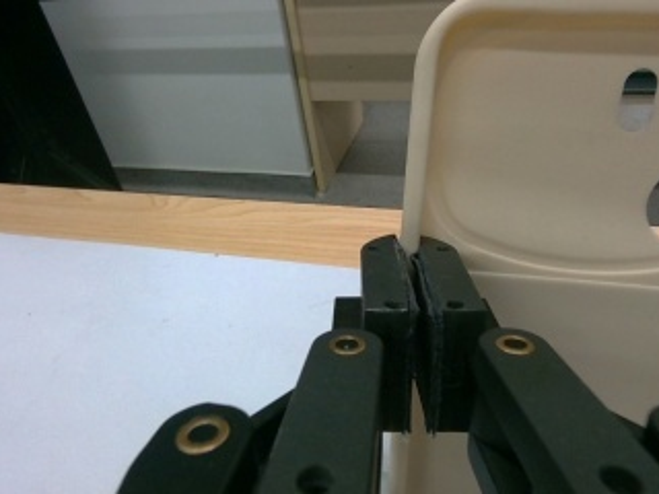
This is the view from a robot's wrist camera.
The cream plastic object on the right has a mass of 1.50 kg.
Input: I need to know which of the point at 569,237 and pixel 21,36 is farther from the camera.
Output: pixel 21,36
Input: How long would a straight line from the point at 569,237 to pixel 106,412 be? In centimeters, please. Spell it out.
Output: twenty-two centimetres
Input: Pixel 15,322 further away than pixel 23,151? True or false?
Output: false
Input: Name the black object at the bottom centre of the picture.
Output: It is a robotic gripper with two jaws.
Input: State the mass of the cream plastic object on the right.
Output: 1.50 kg
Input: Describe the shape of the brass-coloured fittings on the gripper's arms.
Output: They are round, like rings.
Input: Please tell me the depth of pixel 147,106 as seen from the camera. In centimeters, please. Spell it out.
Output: one hundred fifty-three centimetres
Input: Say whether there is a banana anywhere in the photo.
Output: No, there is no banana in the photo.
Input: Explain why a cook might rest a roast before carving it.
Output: Resting lets the juices settle back into the meat, so less is lost when it is carved.
